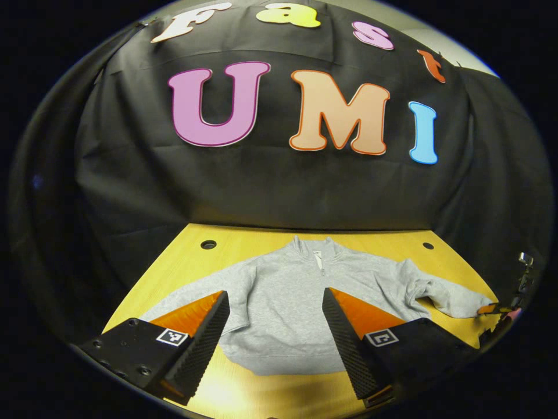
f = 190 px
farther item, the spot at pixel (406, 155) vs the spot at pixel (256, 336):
The spot at pixel (406, 155)
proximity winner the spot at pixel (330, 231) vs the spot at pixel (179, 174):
The spot at pixel (179, 174)
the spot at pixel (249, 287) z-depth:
371 millimeters
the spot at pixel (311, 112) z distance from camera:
453 millimeters
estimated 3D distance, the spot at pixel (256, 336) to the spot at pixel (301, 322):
95 millimeters
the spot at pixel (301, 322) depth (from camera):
305 millimeters
